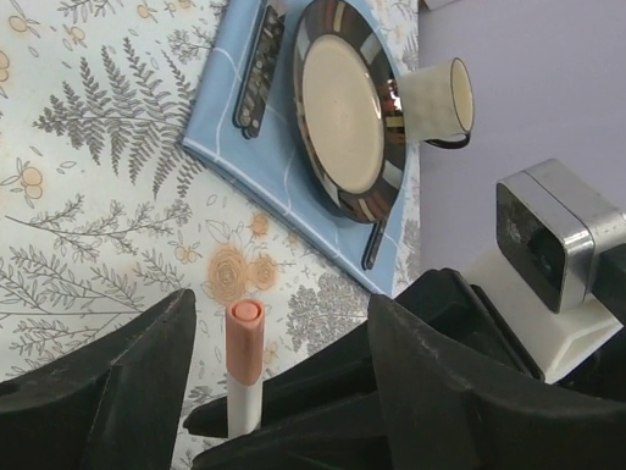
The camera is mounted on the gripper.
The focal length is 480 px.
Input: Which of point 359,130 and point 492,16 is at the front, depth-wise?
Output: point 359,130
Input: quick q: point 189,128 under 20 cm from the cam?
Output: no
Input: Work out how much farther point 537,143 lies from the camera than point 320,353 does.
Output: 45.8 cm
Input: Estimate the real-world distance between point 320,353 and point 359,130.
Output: 36.2 cm
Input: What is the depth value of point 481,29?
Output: 73.5 cm
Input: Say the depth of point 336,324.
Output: 47.1 cm
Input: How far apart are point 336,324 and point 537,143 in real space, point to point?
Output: 39.3 cm
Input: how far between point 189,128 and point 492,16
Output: 59.2 cm
